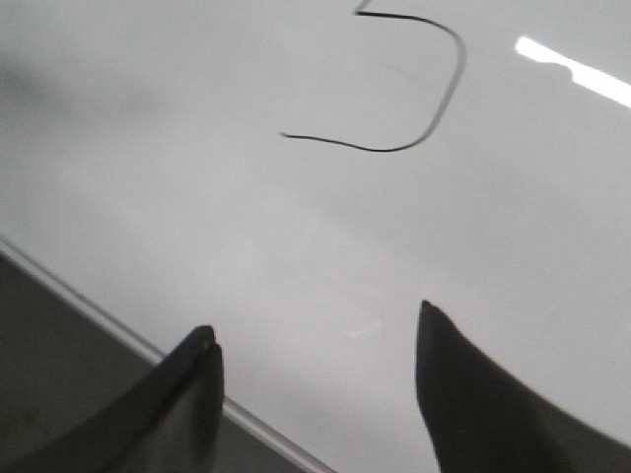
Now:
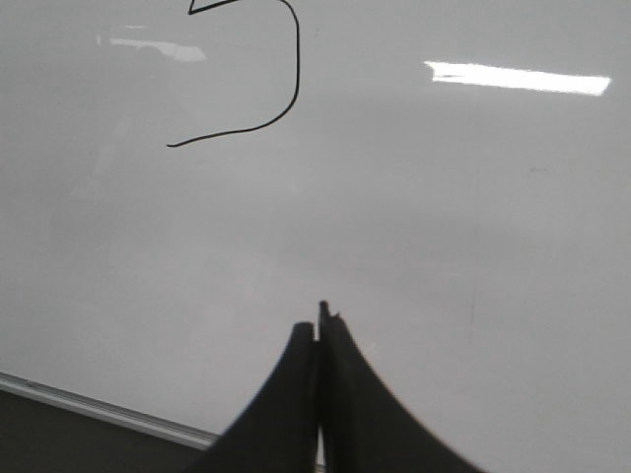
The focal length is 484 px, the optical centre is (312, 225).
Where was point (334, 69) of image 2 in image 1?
[473, 126]
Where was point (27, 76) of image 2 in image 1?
[165, 13]
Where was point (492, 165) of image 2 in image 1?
[591, 275]
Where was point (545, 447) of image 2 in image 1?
out of view
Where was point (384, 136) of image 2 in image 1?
[495, 207]
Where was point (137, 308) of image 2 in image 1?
[200, 264]
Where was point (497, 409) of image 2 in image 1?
out of view
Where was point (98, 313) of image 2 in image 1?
[162, 253]
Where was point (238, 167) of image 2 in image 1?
[340, 178]
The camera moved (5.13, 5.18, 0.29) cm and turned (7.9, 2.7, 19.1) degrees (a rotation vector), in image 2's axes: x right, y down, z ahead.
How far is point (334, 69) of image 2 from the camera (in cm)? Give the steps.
Same point in image 1: (473, 126)
Lens distortion: small
Corrected for the turn = (473, 126) rotated by (-7.9, -2.7, -19.1) degrees = (416, 152)
Parallax in y = 152 - 69 = 83 px
Pixels from centre = 152 - 225 = -73 px
Depth = (focal length * move down - pixels from centre * move ahead) / parallax = (484 * 5.18 - (-73) * 0.29) / 83 = (2507.12 - (-21.17)) / 83 = 2528.29 / 83 = 30.5 cm
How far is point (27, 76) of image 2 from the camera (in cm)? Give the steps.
Same point in image 1: (165, 13)
Lens distortion: small
Corrected for the turn = (165, 13) rotated by (-7.9, -2.7, -19.1) degrees = (97, 145)
Parallax in x = 97 - 27 = 70 px
Pixels from centre = 97 - 312 = -215 px
Depth = (focal length * move right - pixels from centre * move ahead) / parallax = (484 * 5.13 - (-215) * 0.29) / 70 = (2482.92 - (-62.35)) / 70 = 2545.27 / 70 = 36.4 cm
